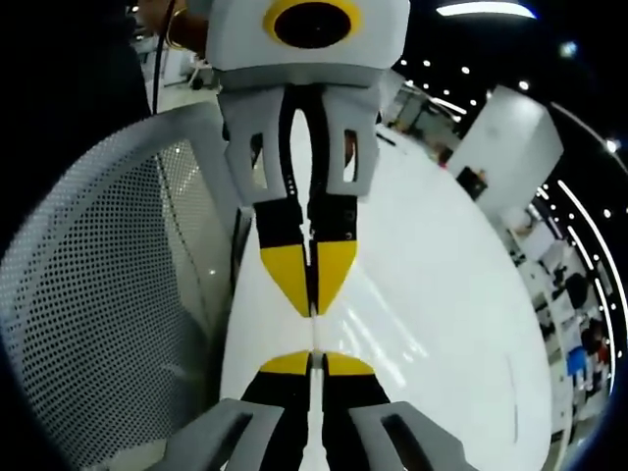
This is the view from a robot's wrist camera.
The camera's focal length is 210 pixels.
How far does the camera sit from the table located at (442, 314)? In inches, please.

11.2 in

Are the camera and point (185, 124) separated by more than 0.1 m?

Yes

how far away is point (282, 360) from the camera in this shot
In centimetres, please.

9.0 cm

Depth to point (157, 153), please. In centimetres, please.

12.2 cm

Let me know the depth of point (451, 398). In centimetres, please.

18.8 cm

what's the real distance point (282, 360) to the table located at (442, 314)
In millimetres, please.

303 mm

